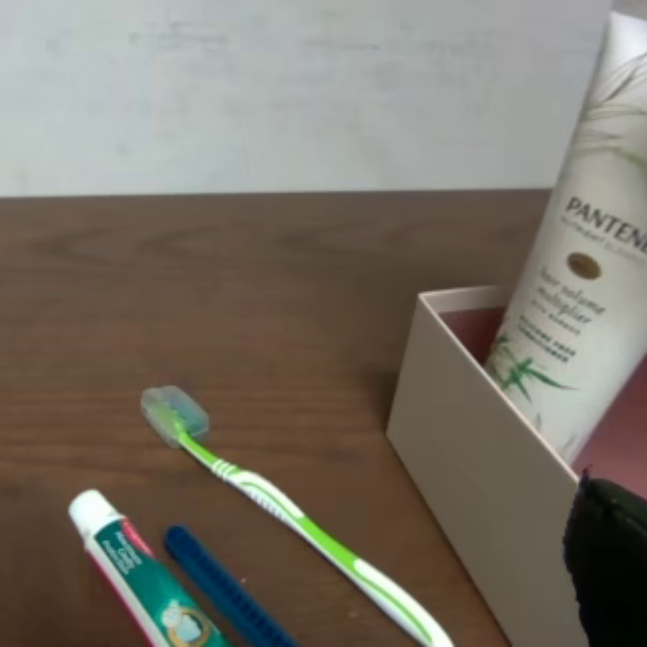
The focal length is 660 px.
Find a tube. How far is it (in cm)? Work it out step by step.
Pixel: (121, 555)
Edge pixels: (119, 596), (161, 562)
Size in the image = √((161 - 119)² + (596 - 562)²) = 54 px
Physical size ≈ 2.0 cm
Distance = focal length · physical size / size in the image = 660 · 2.0 / 54 = 24.4 cm
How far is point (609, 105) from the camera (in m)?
0.22
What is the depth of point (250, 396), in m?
0.38
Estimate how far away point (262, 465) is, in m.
0.33
